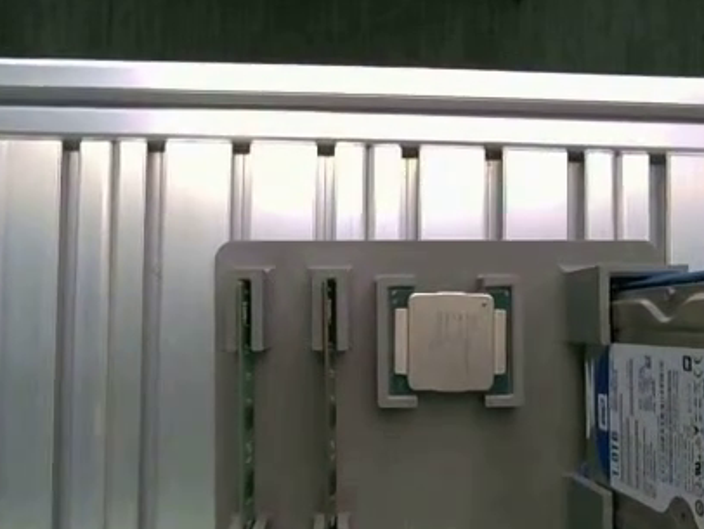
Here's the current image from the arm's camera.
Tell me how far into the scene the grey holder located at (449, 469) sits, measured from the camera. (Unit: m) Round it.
0.31 m.

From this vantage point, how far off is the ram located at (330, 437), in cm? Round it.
30 cm.

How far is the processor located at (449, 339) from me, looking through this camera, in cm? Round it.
30 cm.

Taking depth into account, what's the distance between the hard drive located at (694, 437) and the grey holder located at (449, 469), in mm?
116 mm.

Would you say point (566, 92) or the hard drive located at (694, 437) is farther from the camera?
Point (566, 92).

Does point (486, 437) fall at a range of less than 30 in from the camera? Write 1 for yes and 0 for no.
1

